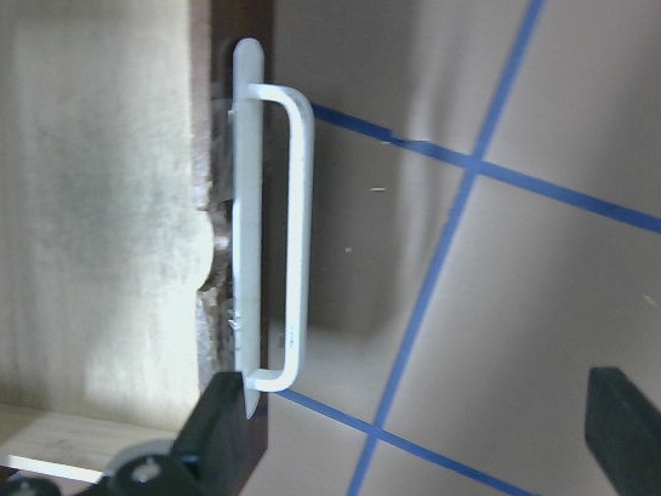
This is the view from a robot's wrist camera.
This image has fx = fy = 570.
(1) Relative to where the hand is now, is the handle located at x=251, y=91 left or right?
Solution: Confirmed: left.
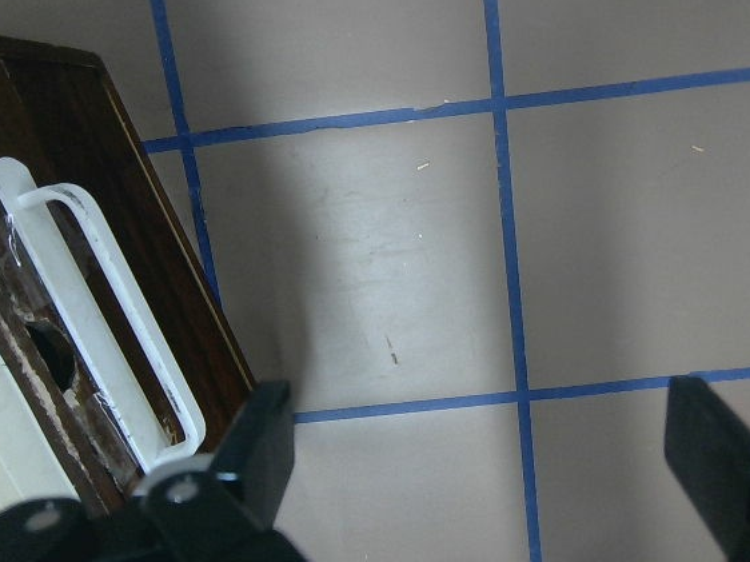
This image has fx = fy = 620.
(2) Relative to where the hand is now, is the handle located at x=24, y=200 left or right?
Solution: Confirmed: left.
